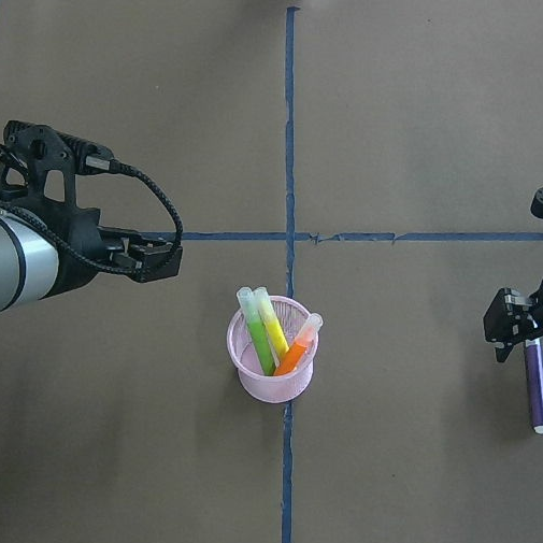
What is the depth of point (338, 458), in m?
0.80
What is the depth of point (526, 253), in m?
0.89
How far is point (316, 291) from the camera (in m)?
0.87
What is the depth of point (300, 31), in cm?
101.1
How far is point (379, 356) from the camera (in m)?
0.85
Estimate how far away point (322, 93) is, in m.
0.97
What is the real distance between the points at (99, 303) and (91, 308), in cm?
1.0
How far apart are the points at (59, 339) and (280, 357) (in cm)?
26.6
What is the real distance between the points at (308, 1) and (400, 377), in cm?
54.4
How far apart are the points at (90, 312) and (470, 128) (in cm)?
52.0
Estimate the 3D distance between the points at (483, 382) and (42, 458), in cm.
48.4
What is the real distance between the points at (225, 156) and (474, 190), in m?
0.31
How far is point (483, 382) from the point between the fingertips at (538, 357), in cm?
6.5
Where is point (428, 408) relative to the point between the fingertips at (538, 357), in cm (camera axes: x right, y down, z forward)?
-11.7, 5.6, 1.2
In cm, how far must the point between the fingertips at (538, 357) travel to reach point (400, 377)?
15.0
